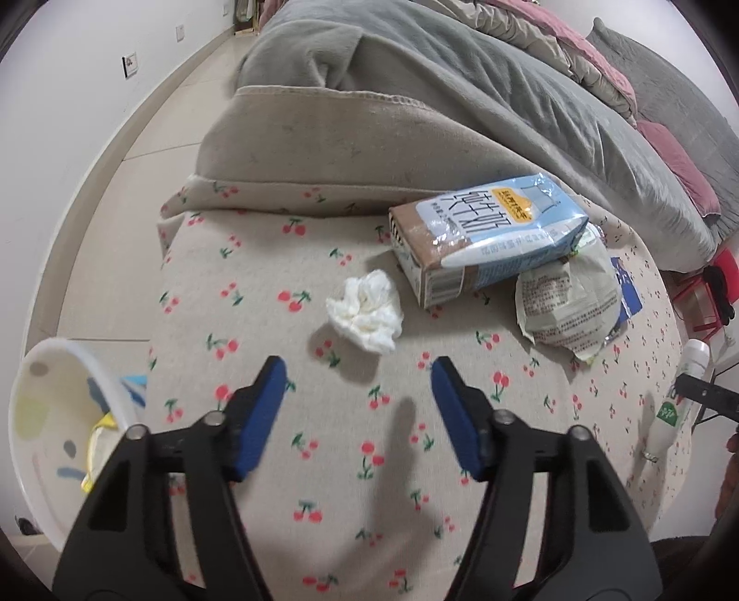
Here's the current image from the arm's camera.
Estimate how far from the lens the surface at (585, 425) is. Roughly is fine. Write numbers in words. One hundred thirty-eight millimetres.
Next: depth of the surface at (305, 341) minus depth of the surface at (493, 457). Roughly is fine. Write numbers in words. Seventy-eight millimetres.
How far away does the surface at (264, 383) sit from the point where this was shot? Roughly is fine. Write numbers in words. Ninety-three millimetres.
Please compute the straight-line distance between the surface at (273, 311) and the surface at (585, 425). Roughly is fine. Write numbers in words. Two hundred twenty-five millimetres.
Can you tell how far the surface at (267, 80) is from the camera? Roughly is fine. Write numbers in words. One hundred eight millimetres.
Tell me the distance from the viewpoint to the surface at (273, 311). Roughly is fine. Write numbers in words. One hundred forty-four millimetres.
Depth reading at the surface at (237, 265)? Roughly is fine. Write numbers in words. One hundred fifty millimetres.
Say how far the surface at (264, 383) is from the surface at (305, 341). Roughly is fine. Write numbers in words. Forty-eight millimetres.
